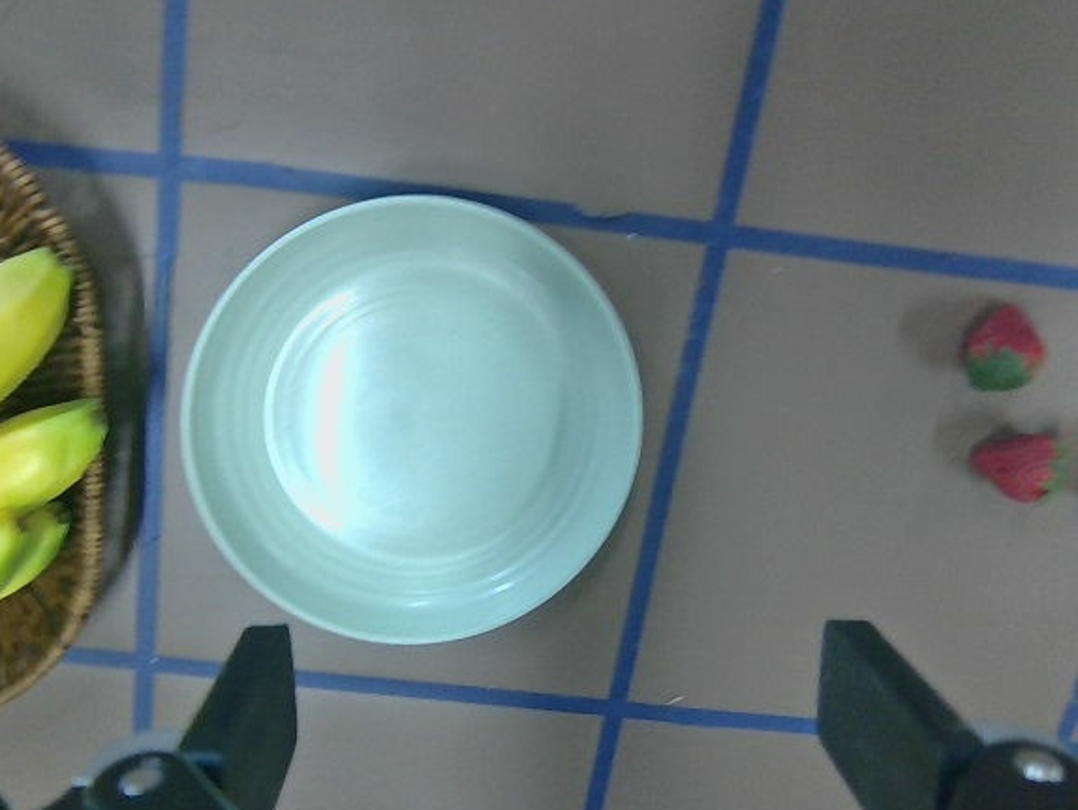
Q1. Can you estimate how wide the plate at (412, 414) actually is? [cm]
A1. 20.0

Q2. the depth at the plate at (412, 414)? [cm]
A2. 39.4

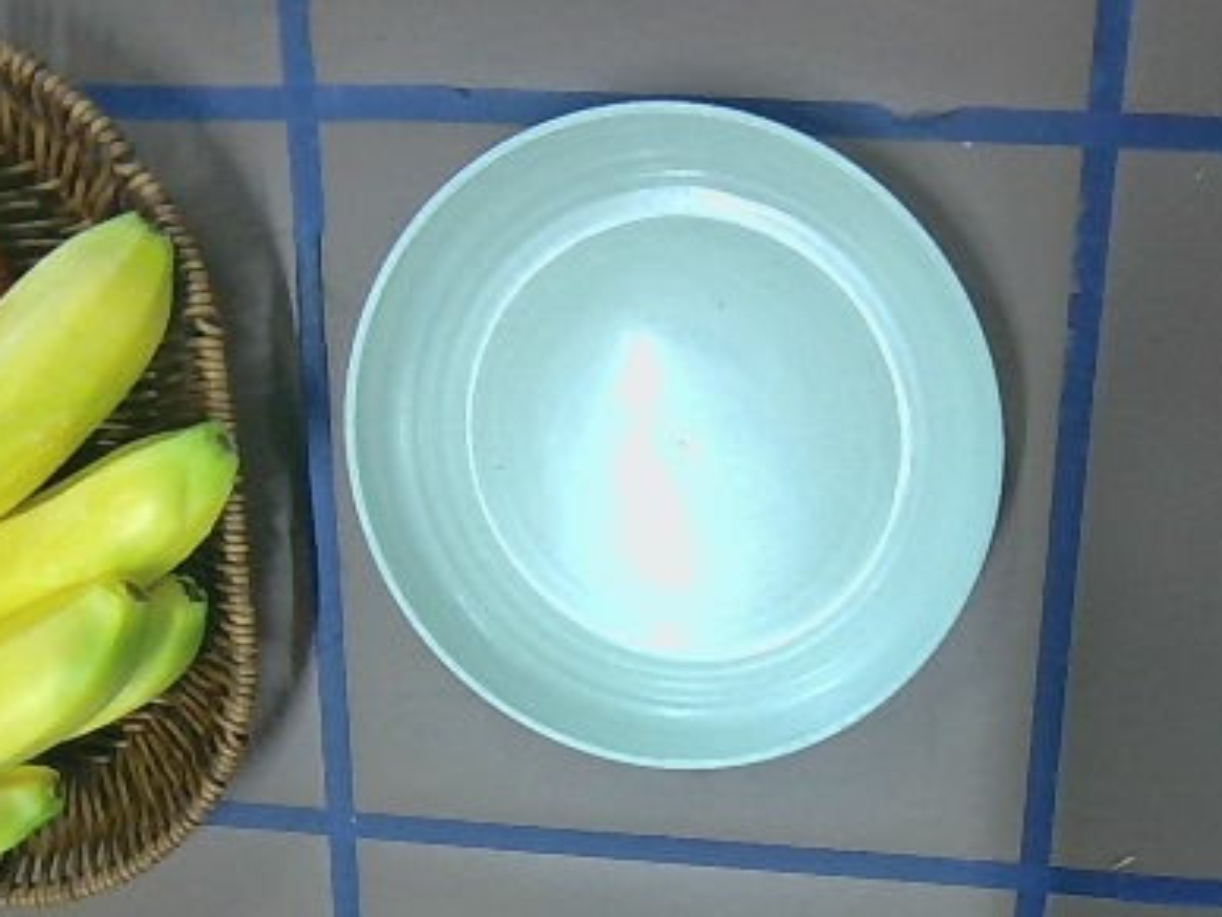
Q3. the depth at the plate at (675, 401)? [cm]
A3. 44.8

